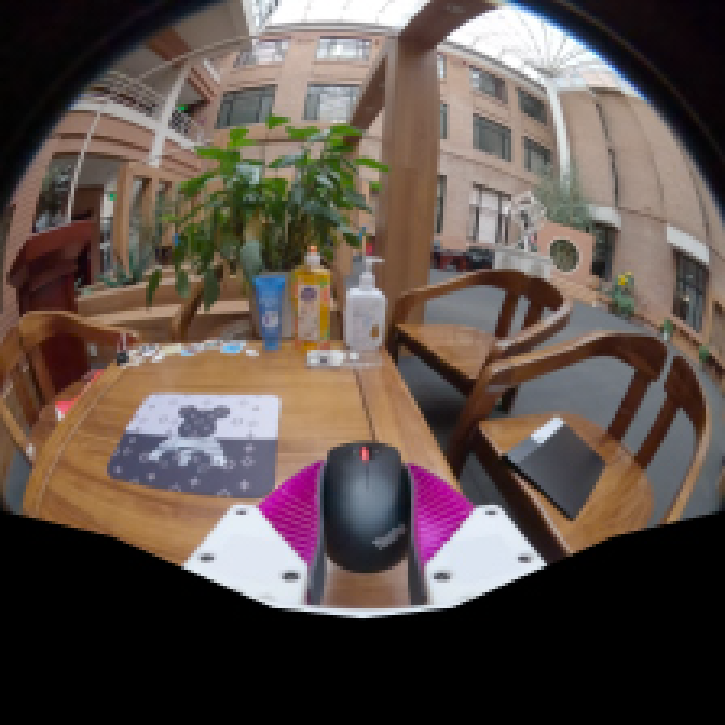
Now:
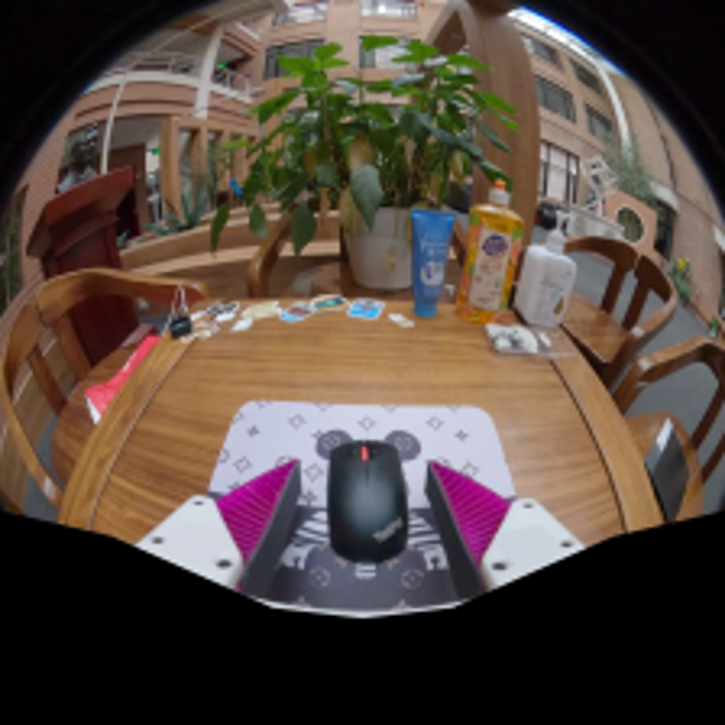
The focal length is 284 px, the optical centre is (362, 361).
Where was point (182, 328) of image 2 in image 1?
[123, 358]
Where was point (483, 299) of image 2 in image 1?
[308, 333]
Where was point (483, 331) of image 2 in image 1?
[305, 355]
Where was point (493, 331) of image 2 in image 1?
[311, 354]
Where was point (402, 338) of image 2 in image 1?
[248, 362]
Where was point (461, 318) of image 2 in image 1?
[296, 349]
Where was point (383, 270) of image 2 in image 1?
hidden
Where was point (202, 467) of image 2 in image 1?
[125, 423]
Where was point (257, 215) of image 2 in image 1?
[181, 277]
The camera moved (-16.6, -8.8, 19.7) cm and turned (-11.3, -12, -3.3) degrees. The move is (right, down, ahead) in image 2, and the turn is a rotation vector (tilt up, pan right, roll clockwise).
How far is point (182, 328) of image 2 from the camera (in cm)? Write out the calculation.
Match in image 1: (123, 358)
Lens distortion: too large to triangulate
Depth: about 37.7 cm
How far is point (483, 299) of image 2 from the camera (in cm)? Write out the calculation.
Match in image 1: (308, 333)
Lens distortion: too large to triangulate
Depth: about 39.1 cm
